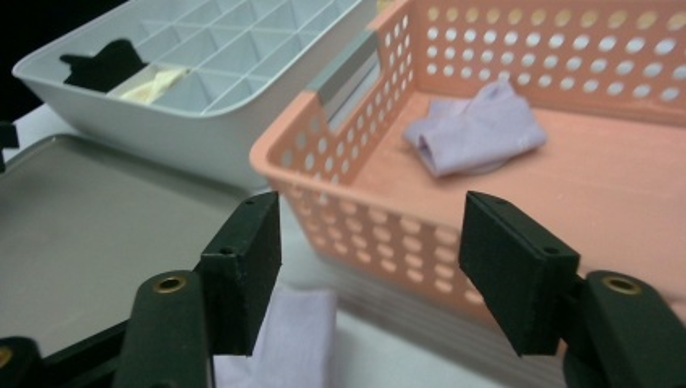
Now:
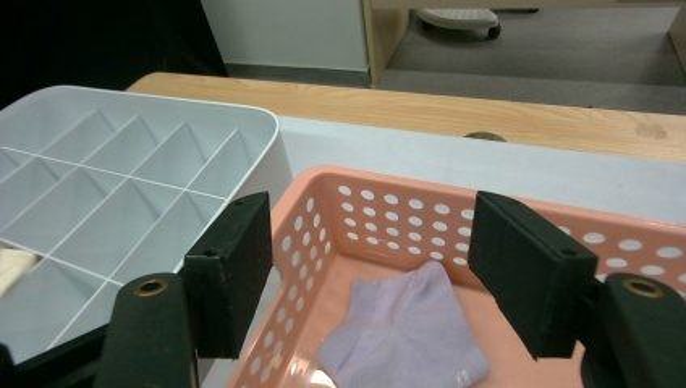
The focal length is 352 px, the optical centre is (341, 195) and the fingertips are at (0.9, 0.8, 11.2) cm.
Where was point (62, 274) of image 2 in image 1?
[199, 82]
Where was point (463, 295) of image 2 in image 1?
[542, 115]
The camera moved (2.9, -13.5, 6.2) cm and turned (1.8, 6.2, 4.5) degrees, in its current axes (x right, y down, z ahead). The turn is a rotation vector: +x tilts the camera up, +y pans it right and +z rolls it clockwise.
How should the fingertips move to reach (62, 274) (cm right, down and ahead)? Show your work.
Match in image 1: (199, 82)
Lens distortion: small
With the camera's turn undone = (199, 82) rotated by (-1.8, -6.2, -4.5) degrees = (146, 102)
Shift in y = 102 - 274 = -172 px
Pixels from centre = 102 - 195 = -93 px
Depth = (focal length * move down - pixels from centre * move ahead) / shift = (352 * (-13.5) - (-93) * 6.2) / (-172) = (-4752 - (-576.6)) / (-172) = -4175.4 / (-172) = 24.3 cm
Right of the camera ~ -19.5 cm
Down from the camera ~ 5.5 cm
From the fingertips = (right, down, depth) - fingertips = (-19.5, 5.5, 24.3) - (0.9, 0.8, 11.2) = (-20.4, 4.7, 13.1) cm
Is that point where the fingertips would close? no
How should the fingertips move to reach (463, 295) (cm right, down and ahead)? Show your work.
Match in image 1: (542, 115)
Lens distortion: small
With the camera's turn undone = (542, 115) rotated by (-1.8, -6.2, -4.5) degrees = (487, 117)
Shift in y = 117 - 295 = -178 px
Pixels from centre = 117 - 195 = -78 px
Depth = (focal length * move down - pixels from centre * move ahead) / shift = (352 * (-13.5) - (-78) * 6.2) / (-178) = (-4752 - (-483.6)) / (-178) = -4268.4 / (-178) = 24.0 cm
Right of the camera = (x - centre x) * depth / focal length = (463 - 341) * 24.0 / 352 = 8.3 cm
Down from the camera = (y - centre y) * depth / focal length = (295 - 195) * 24.0 / 352 = 6.8 cm
From the fingertips = (right, down, depth) - fingertips = (8.3, 6.8, 24.0) - (0.9, 0.8, 11.2) = (7.4, 6.0, 12.8) cm
Is that point where the fingertips would close? no
